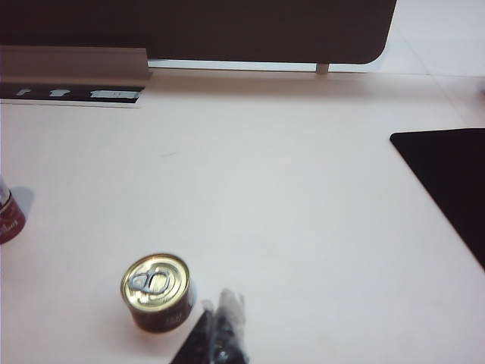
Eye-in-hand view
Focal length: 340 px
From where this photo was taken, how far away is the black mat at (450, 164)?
I'd say 44.7 cm.

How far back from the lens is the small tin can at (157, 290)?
I'd say 27.2 cm.

